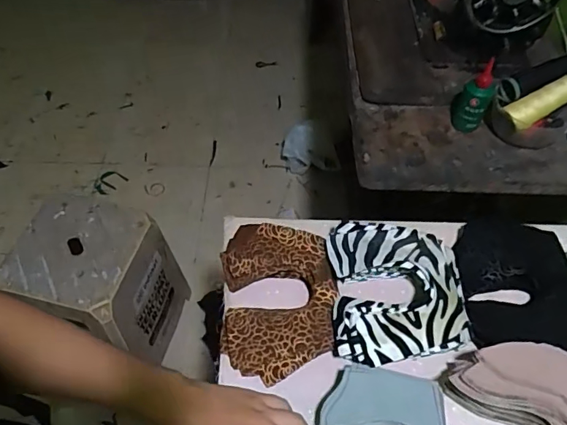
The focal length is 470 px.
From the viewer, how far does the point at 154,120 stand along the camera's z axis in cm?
181.9

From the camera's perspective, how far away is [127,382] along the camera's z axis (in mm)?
376

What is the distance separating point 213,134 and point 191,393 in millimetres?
1535

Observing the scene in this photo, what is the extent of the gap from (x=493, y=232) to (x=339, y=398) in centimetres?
29.3

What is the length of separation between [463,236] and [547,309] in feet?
0.403

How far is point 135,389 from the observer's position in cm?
37.6

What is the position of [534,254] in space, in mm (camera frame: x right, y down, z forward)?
(293, 49, 578)

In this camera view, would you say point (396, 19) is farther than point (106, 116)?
No

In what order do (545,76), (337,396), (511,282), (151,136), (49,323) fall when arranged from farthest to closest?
(151,136) → (545,76) → (511,282) → (337,396) → (49,323)

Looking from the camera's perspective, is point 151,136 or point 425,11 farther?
point 151,136

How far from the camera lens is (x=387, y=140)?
745mm

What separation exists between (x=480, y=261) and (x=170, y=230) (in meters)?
1.093

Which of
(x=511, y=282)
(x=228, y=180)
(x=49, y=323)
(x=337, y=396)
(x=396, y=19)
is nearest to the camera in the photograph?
(x=49, y=323)

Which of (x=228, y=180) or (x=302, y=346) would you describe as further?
(x=228, y=180)

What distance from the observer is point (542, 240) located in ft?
1.926

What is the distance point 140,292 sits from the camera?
103.4 centimetres

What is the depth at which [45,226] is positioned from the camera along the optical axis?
1034 millimetres

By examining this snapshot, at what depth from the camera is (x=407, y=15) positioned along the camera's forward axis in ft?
2.959

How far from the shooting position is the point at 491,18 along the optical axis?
2.420 ft

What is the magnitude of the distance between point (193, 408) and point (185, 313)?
3.233 feet

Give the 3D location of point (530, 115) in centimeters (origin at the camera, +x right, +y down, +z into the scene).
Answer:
(35.4, -14.1, 71.0)

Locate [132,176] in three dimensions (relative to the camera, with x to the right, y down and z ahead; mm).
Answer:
(-526, -124, 1595)

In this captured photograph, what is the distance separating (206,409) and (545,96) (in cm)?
63.9
